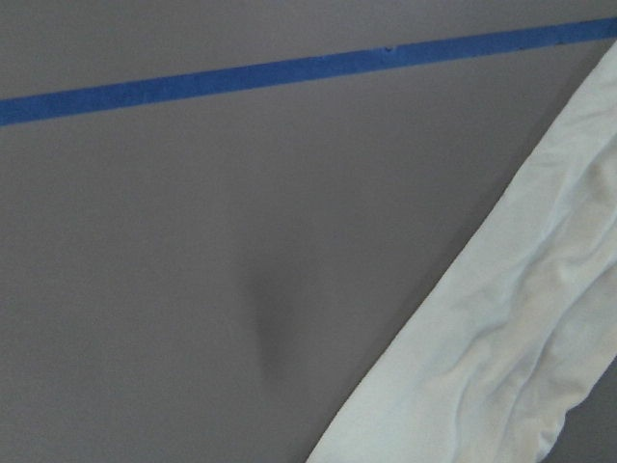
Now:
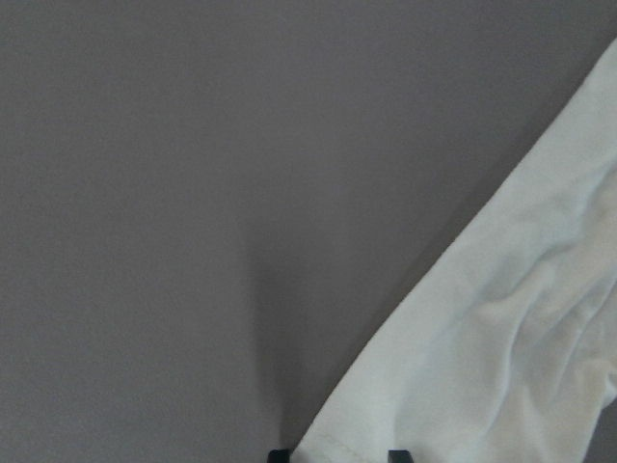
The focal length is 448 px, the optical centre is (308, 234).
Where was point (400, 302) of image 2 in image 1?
[364, 377]
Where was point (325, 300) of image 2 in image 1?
[303, 378]
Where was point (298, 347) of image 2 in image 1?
[282, 418]
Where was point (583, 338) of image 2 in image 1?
[518, 401]
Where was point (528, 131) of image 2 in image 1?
[460, 236]
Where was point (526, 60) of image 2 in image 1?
[454, 181]
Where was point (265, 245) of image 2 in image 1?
[254, 337]
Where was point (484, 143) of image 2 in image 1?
[424, 247]
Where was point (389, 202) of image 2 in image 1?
[351, 298]
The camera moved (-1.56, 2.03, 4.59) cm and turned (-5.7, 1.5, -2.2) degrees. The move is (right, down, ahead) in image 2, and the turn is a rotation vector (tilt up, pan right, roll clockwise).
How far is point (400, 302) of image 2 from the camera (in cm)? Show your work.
In image 1: (364, 377)
Lens distortion: small
Corrected for the turn = (364, 377) rotated by (5.7, -1.5, 2.2) degrees = (346, 331)
Shift in x = 346 - 400 = -54 px
Pixels from centre = 346 - 308 = 38 px
Depth = (focal length × move right - pixels from centre × move ahead) / shift = (448 × (-1.56) - 38 × 4.59) / (-54) = (-698.88 - 174.42) / (-54) = -873.3 / (-54) = 16.2 cm
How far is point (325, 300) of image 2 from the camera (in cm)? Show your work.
In image 1: (303, 378)
Lens distortion: small
Corrected for the turn = (303, 378) rotated by (5.7, -1.5, 2.2) degrees = (287, 330)
Shift in x = 287 - 325 = -38 px
Pixels from centre = 287 - 308 = -21 px
Depth = (focal length × move right - pixels from centre × move ahead) / shift = (448 × (-1.56) - (-21) × 4.59) / (-38) = (-698.88 - (-96.39)) / (-38) = -602.49 / (-38) = 15.9 cm
